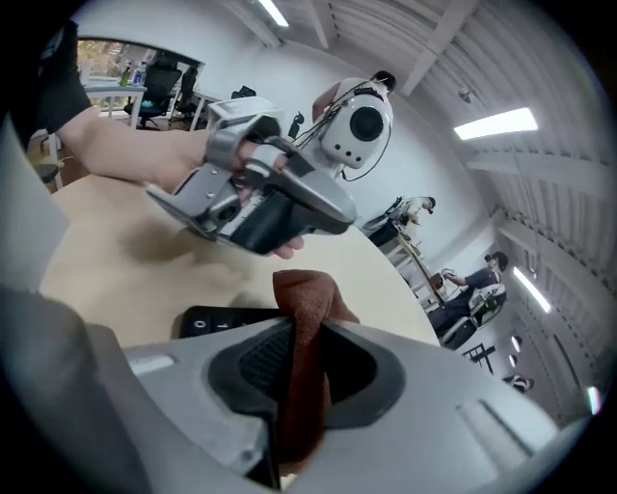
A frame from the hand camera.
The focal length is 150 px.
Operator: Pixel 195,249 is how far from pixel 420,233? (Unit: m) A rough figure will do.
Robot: around 3.63 m
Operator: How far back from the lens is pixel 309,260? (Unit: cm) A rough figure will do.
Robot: around 26 cm
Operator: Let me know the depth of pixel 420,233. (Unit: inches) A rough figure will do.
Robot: around 107 in
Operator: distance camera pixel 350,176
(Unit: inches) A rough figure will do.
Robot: around 104 in
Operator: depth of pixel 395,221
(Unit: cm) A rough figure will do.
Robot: around 221 cm
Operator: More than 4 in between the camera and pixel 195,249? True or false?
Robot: true
